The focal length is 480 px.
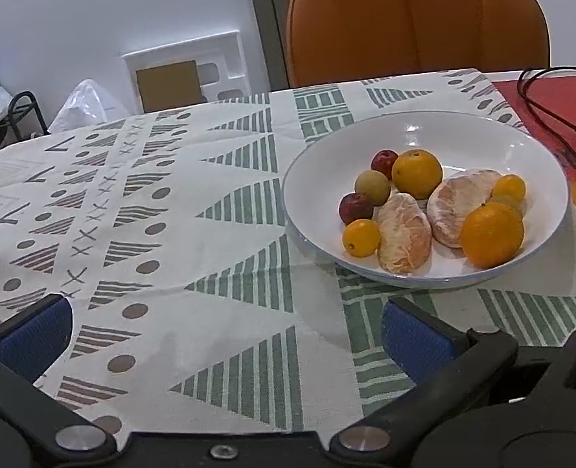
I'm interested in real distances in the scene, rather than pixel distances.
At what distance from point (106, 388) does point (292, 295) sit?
0.423ft

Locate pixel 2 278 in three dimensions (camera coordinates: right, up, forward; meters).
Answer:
(-0.240, -0.043, 0.360)

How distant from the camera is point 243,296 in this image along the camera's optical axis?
1.026 feet

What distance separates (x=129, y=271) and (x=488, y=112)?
1.174ft

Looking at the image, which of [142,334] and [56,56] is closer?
[142,334]

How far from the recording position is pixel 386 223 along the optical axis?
32.4cm

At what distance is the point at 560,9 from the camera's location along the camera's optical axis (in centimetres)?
106.3

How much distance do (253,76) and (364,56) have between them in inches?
41.98

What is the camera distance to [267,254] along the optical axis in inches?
13.40

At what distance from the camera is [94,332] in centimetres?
30.5

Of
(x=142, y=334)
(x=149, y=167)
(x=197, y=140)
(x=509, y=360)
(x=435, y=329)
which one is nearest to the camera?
(x=509, y=360)

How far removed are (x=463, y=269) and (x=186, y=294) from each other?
0.183m

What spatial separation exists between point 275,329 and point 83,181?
30.1 cm

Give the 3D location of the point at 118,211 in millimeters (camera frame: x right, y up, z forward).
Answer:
(-151, 19, 414)

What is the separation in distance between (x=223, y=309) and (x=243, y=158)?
19.0cm

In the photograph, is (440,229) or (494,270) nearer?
(494,270)

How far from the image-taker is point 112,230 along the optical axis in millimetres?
393

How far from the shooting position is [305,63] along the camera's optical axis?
2.350ft

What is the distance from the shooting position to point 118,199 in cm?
42.9

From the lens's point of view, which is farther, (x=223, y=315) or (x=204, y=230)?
(x=204, y=230)

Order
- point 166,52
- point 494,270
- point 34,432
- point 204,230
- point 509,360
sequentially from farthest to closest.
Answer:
point 166,52 > point 204,230 > point 494,270 > point 509,360 > point 34,432

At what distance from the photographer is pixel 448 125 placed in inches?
15.23

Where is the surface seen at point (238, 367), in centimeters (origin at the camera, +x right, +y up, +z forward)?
(-2.7, -7.7, 26.9)
